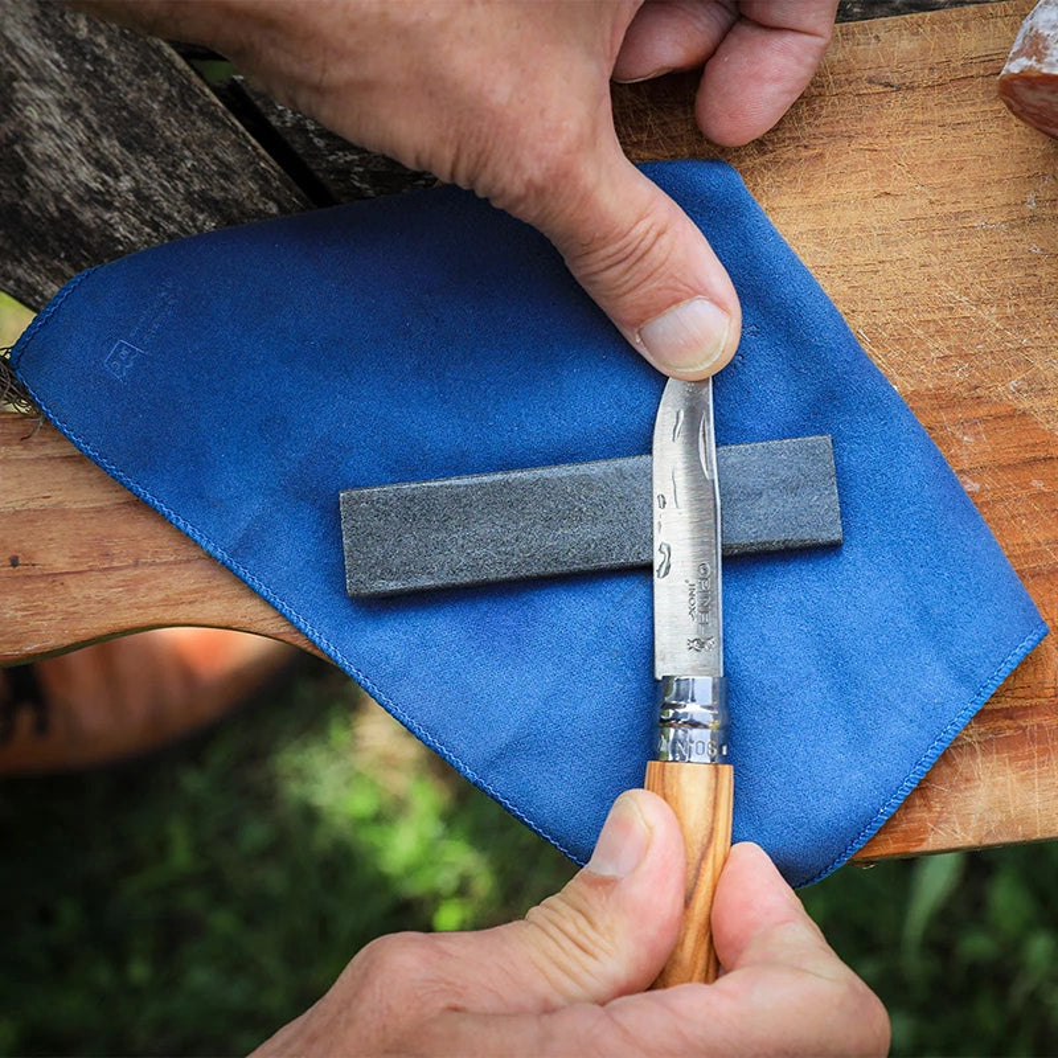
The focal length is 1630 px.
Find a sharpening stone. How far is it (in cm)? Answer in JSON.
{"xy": [575, 520], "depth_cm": 32.7}
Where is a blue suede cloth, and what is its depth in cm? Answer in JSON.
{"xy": [513, 392], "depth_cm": 33.3}
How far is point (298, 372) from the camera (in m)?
0.333
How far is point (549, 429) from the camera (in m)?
0.333
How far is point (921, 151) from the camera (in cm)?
33.8
